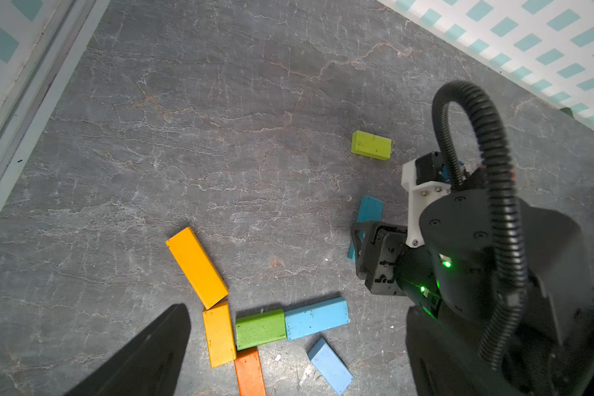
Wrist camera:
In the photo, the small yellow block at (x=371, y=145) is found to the right of the gripper.
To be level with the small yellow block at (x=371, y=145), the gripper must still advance 27.8 centimetres.
